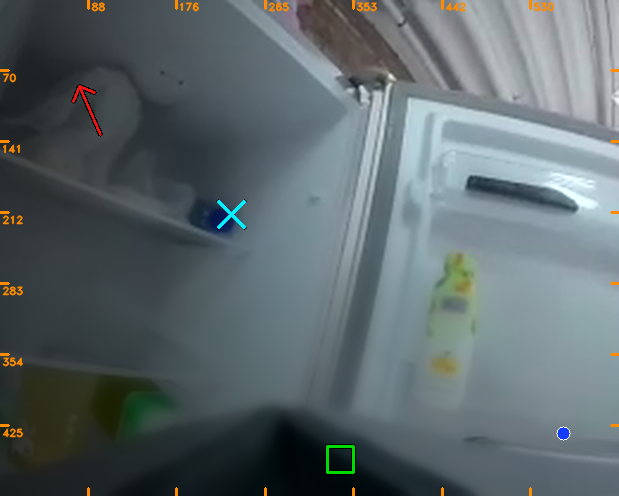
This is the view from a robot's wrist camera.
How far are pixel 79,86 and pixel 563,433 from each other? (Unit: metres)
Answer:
Around 0.754 metres.
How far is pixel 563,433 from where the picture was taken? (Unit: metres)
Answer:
Around 0.341 metres.
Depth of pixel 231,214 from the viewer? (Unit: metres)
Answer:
Around 0.577 metres.
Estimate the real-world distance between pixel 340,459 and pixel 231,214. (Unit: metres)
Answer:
Around 0.527 metres.
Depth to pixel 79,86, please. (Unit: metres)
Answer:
Around 0.417 metres.
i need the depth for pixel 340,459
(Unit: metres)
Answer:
Around 0.080 metres.
